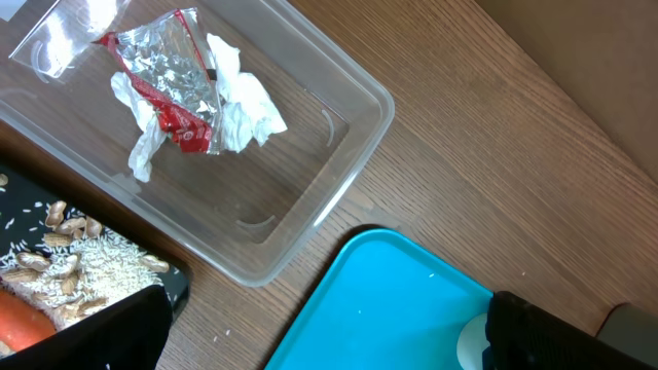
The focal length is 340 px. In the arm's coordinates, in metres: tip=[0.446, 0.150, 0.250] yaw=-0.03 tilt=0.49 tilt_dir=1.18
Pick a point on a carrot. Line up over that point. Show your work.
Carrot: pixel (26, 325)
Where the gripper would land: (283, 218)
Offset right in the image: about -0.219 m
Offset up in the image: about -0.088 m
Image right, in the arm's axes = (cos(yaw), sin(yaw)) = (cos(-0.03), sin(-0.03)) = (1.000, -0.030)
Image up, in the arm's axes = (-sin(yaw), cos(yaw)) = (0.030, 1.000)
Move = offset right * image right + offset up * image up = -0.219 * (1.000, -0.030) + (-0.088) * (0.030, 1.000) = (-0.222, -0.081) m
New position = tip + move = (0.446, 0.150) + (-0.222, -0.081) = (0.224, 0.069) m
Length of the move = sqrt((-0.222)^2 + (-0.081)^2) = 0.236 m
Lined up before the move (within 0.02 m)? 0.236 >= 0.02, so no
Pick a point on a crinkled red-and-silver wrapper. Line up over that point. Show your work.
Crinkled red-and-silver wrapper: pixel (160, 50)
Where the gripper would land: (283, 218)
Offset right in the image: about -0.104 m
Offset up in the image: about 0.144 m
Image right, in the arm's axes = (cos(yaw), sin(yaw)) = (cos(-0.03), sin(-0.03)) = (1.000, -0.030)
Image up, in the arm's axes = (-sin(yaw), cos(yaw)) = (0.030, 1.000)
Move = offset right * image right + offset up * image up = -0.104 * (1.000, -0.030) + 0.144 * (0.030, 1.000) = (-0.100, 0.147) m
New position = tip + move = (0.446, 0.150) + (-0.100, 0.147) = (0.346, 0.297) m
Length of the move = sqrt((-0.100)^2 + 0.147^2) = 0.178 m
Lined up before the move (within 0.02 m)? 0.178 >= 0.02, so no
